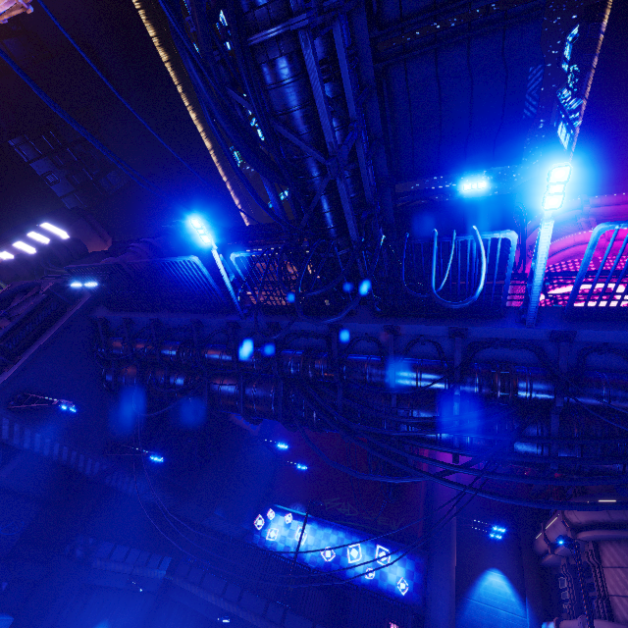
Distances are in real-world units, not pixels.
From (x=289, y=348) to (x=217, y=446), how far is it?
15.2 metres

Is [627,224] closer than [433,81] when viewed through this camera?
Yes

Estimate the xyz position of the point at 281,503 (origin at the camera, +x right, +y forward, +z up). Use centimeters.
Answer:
(-262, 2498, -1511)

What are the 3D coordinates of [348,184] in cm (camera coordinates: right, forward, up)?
(115, 1035, 425)

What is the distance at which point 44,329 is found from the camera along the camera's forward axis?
12023mm

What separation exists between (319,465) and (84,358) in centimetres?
1970

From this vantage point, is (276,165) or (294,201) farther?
(294,201)

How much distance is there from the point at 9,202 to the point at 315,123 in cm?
9153

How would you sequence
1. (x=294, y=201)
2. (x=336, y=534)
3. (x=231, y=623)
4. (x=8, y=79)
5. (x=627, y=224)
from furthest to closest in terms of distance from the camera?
(x=8, y=79) → (x=336, y=534) → (x=231, y=623) → (x=294, y=201) → (x=627, y=224)

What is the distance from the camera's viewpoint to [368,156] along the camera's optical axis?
9.80m

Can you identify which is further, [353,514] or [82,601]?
[353,514]

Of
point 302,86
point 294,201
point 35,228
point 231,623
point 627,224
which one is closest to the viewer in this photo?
point 627,224

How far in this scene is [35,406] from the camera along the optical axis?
34.1ft

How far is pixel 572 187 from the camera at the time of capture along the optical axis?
2827 cm

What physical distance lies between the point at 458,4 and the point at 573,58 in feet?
324

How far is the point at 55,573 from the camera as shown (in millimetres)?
13102

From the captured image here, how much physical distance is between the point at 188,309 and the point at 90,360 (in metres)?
5.93

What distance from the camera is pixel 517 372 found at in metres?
7.10

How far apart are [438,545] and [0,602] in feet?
71.2

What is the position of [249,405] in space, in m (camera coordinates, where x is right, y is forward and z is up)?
(-2.15, 10.48, -3.06)

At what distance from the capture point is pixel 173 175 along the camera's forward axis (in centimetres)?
7962

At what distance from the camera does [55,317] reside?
12.3 metres

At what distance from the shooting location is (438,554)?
19375 millimetres
